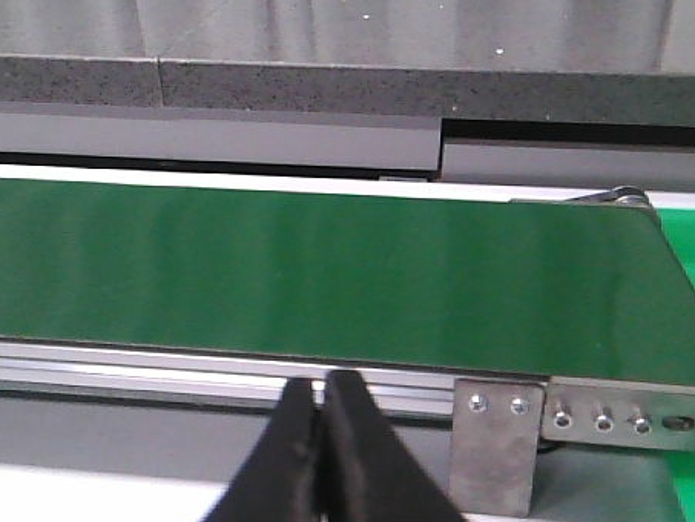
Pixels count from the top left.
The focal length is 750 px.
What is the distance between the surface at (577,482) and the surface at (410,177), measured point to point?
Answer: 32.9 cm
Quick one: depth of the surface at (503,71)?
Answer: 55.5 cm
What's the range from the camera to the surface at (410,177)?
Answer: 62.4 cm
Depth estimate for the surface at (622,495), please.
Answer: 34.0 cm
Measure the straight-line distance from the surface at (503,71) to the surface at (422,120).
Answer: 7.2 cm
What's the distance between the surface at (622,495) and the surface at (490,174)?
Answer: 32.3 cm
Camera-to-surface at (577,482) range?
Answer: 34.5 cm
